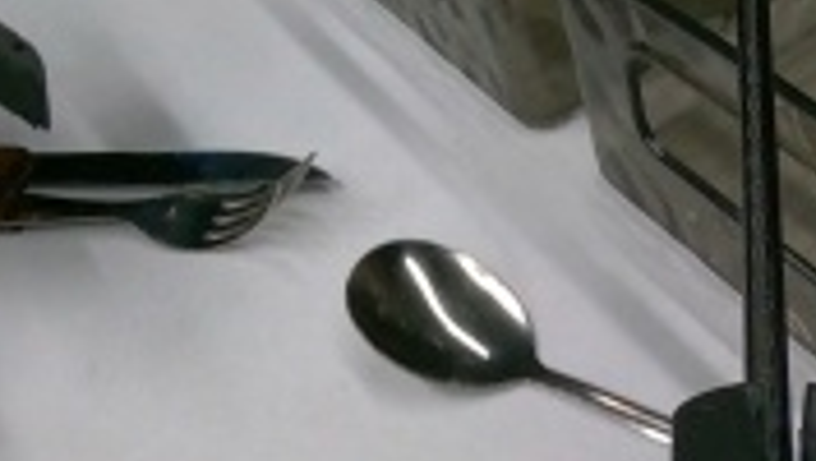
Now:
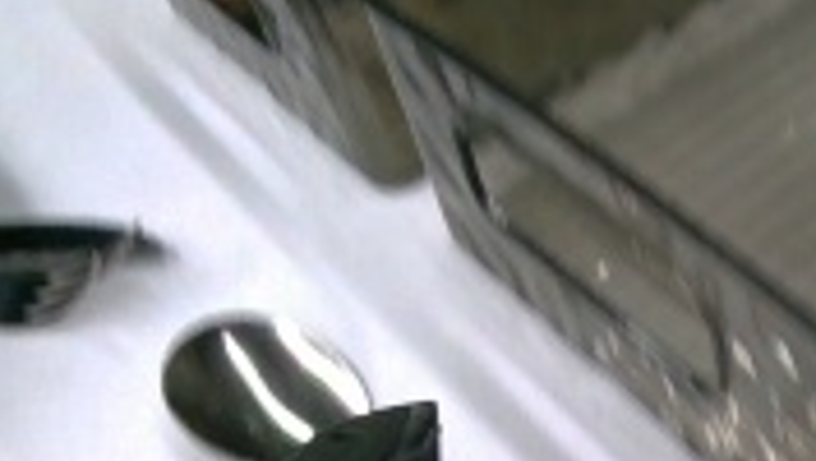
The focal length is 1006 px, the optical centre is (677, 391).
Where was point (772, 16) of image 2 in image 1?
out of view
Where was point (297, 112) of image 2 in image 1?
[448, 54]
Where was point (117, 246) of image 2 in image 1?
[293, 177]
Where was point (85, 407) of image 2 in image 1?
[265, 322]
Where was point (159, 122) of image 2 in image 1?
[315, 62]
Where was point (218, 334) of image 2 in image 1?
[396, 254]
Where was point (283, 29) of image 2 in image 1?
out of view
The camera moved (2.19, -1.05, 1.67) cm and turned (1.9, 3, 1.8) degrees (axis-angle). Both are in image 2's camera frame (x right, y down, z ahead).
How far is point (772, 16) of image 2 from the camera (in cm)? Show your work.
Same point in image 1: out of view, so can't triangulate
Depth by eye ≈ 31.9 cm
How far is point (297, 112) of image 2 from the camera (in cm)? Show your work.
Same point in image 1: (448, 54)
Lens distortion: small
With the camera's turn undone = (448, 54) rotated by (-1.9, -3, -1.8) degrees = (385, 95)
Shift in x = 385 − 297 = 88 px
Pixels from centre = 385 − 677 = -292 px
Depth = (focal length × move right − pixels from centre × move ahead) / shift = (1006 × 2.19 − (-292) × 1.67) / 88 = (2203.14 − (-487.64)) / 88 = 2690.78 / 88 = 30.6 cm
